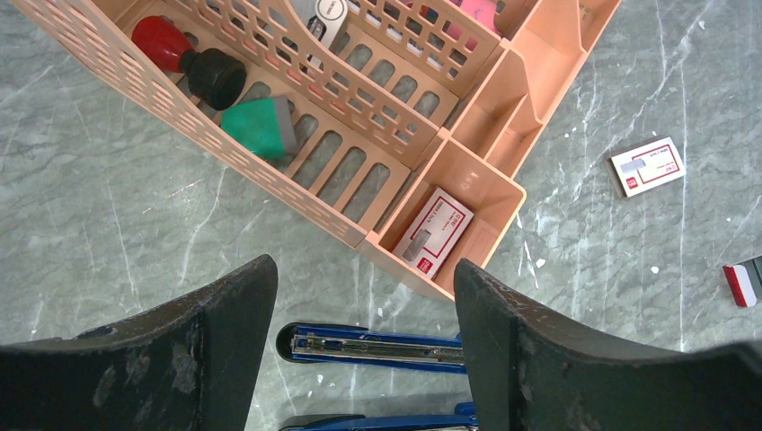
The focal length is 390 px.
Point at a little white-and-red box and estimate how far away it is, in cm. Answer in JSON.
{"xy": [440, 224], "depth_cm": 30.8}
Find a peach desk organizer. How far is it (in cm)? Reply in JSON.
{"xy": [493, 96], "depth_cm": 30.9}
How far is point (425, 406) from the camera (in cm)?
30.2
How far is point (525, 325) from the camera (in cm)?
8.1
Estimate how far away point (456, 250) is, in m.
0.305
